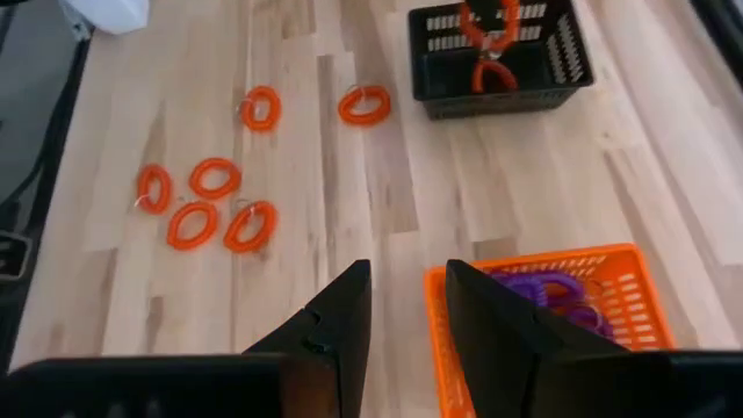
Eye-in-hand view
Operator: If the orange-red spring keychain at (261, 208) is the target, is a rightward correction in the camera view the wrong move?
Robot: Yes.
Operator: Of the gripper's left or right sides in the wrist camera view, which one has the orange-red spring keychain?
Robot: Left.
